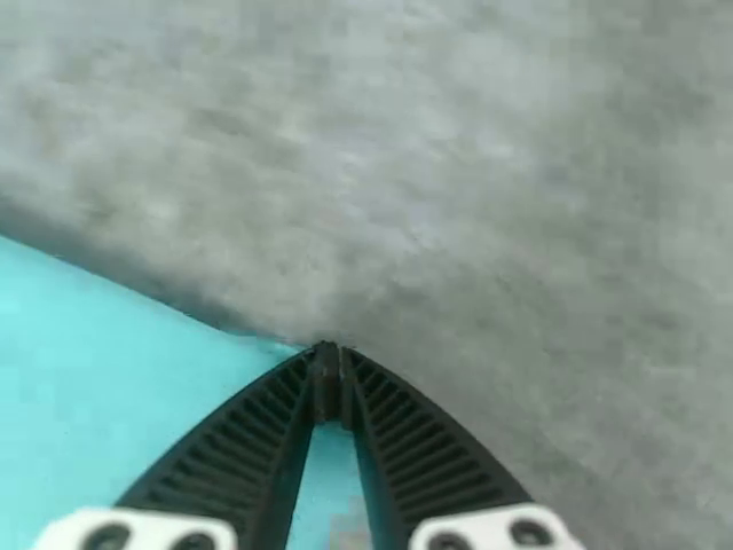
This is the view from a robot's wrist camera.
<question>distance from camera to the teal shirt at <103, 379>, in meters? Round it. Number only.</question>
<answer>0.12</answer>
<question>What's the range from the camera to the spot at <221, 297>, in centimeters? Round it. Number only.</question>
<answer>12</answer>
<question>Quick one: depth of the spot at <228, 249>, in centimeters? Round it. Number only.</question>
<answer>12</answer>
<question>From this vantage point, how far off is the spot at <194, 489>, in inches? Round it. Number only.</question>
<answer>3</answer>
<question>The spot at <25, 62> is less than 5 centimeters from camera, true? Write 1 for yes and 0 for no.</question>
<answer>0</answer>
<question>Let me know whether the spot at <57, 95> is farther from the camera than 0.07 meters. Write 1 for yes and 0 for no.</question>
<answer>1</answer>
